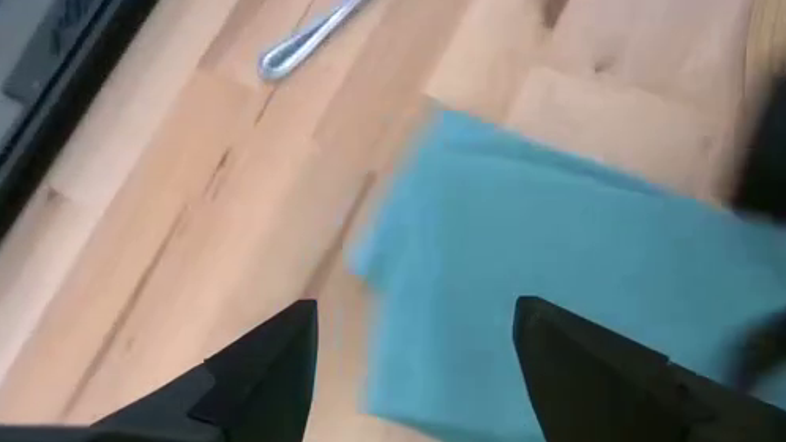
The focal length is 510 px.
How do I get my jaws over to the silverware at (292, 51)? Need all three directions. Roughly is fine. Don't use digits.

Six centimetres to the left, six centimetres up, twenty-one centimetres forward.

